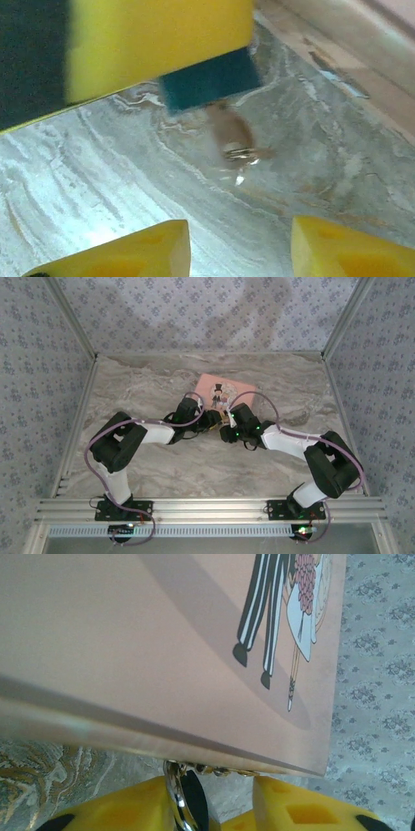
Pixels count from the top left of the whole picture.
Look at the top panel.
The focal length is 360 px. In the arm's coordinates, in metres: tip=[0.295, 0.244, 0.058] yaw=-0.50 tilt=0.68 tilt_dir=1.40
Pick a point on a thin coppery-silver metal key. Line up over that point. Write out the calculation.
Thin coppery-silver metal key: pixel (231, 130)
Where the gripper would land: (269, 215)
Offset right in the picture ≈ -0.014 m
Offset up in the picture ≈ 0.034 m
Picture right, in the arm's axes = (cos(yaw), sin(yaw)) = (cos(-0.50), sin(-0.50)) = (0.878, -0.479)
Picture up, in the arm's axes = (-sin(yaw), cos(yaw)) = (0.479, 0.878)
Move = offset right × picture right + offset up × picture up = -0.014 × (0.878, -0.479) + 0.034 × (0.479, 0.878) = (0.004, 0.037) m
New position = tip + move = (0.295, 0.244) + (0.004, 0.037) = (0.299, 0.281) m
Distance to move = √(0.004² + 0.037²) = 0.037 m
Lined up before moving (within 0.02 m)? 0.037 ≥ 0.02, so no
